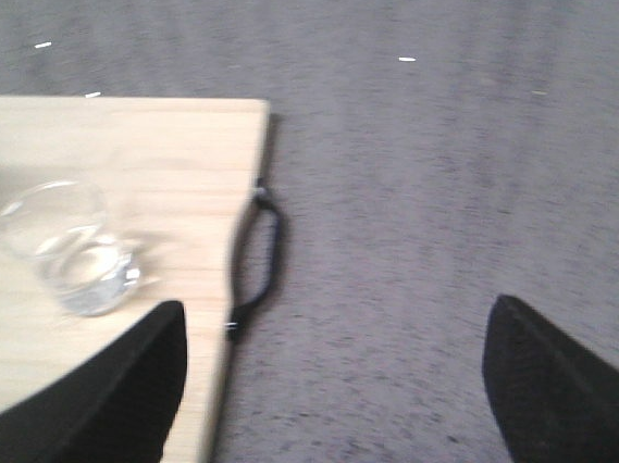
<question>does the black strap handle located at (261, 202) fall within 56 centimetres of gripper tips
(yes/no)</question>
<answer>yes</answer>
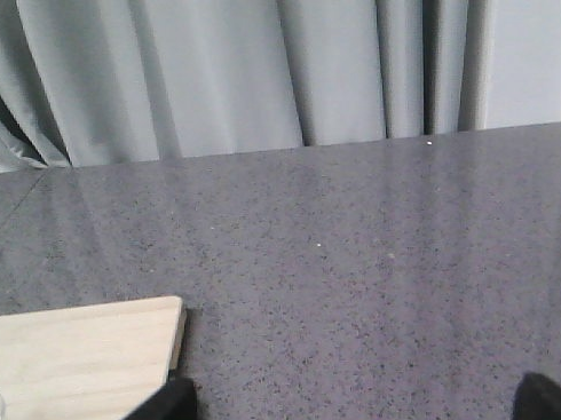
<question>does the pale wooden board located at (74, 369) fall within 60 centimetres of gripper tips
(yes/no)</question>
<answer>yes</answer>
